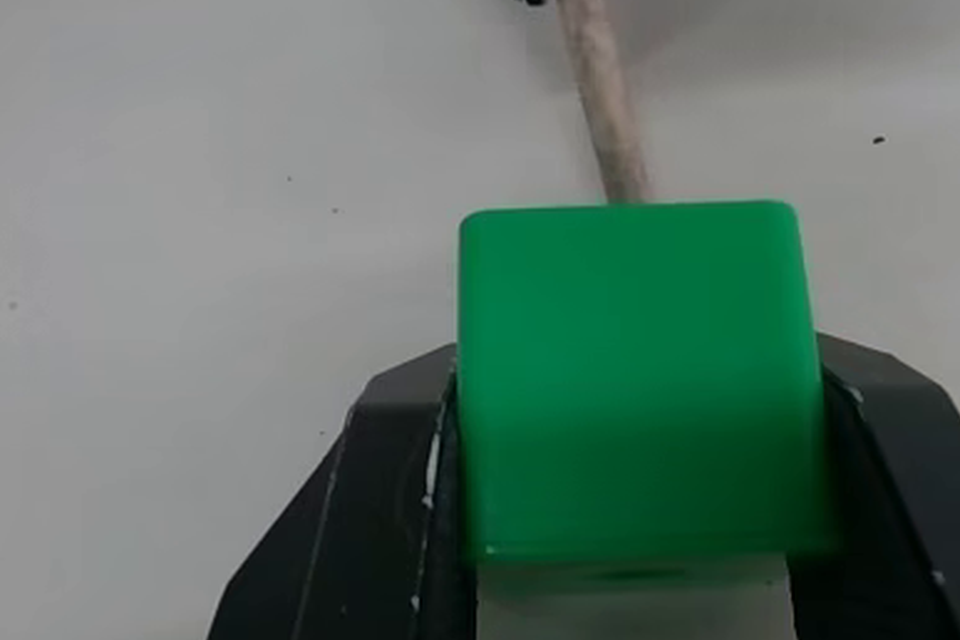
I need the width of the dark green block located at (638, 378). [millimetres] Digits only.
28
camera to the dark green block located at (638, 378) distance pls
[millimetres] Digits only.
74
